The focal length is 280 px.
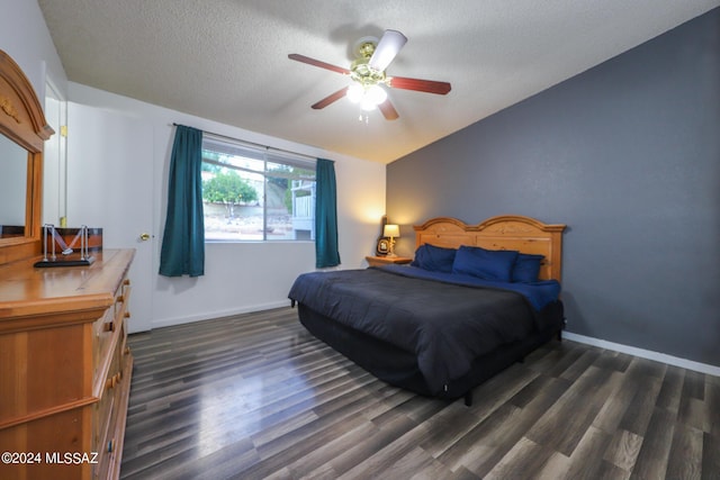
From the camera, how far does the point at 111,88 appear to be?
2.71m

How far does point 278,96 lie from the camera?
9.69 ft

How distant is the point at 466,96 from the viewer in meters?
3.19

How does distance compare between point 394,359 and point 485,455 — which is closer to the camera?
point 485,455

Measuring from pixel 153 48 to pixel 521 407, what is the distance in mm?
3785

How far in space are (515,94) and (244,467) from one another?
4120mm

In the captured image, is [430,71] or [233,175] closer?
[430,71]

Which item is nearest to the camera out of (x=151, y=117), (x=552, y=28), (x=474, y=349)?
(x=474, y=349)

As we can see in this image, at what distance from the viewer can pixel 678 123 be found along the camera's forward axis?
241cm

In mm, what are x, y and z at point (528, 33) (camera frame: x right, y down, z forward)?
(1419, -1747, 2346)

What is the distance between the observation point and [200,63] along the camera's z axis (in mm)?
2432

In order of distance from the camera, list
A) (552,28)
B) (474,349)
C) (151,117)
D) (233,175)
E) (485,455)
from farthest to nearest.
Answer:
(233,175) → (151,117) → (552,28) → (474,349) → (485,455)

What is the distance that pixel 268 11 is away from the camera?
6.56 feet

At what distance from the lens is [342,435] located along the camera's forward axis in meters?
1.51

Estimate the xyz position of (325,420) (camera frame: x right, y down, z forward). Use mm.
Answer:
(-200, 1058, 1623)

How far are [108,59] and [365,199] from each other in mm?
3471

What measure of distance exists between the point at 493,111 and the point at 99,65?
414cm

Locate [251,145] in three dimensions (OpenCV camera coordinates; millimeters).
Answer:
(-1432, -1246, 3666)

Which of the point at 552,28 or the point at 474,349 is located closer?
the point at 474,349

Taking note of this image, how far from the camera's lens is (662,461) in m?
1.37

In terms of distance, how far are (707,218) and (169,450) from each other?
13.4 feet

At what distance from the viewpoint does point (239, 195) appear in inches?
145

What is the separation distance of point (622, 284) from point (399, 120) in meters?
2.99
